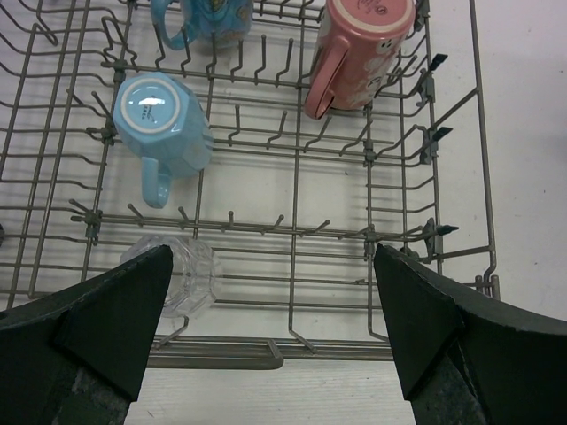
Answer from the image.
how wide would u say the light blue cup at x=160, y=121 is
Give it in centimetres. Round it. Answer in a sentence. To grasp the light blue cup at x=160, y=121, the gripper must open about 7 cm.
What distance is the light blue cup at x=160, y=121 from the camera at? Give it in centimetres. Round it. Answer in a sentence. The light blue cup at x=160, y=121 is at a depth of 28 cm.
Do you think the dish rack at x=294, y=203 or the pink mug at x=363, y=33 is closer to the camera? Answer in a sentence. Between the dish rack at x=294, y=203 and the pink mug at x=363, y=33, the lens is nearest to the pink mug.
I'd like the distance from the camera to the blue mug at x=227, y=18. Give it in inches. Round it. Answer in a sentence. The camera is separated from the blue mug at x=227, y=18 by 15 in.
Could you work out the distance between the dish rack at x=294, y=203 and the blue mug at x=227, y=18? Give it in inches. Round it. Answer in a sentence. The straight-line distance between the dish rack at x=294, y=203 and the blue mug at x=227, y=18 is 9 in.
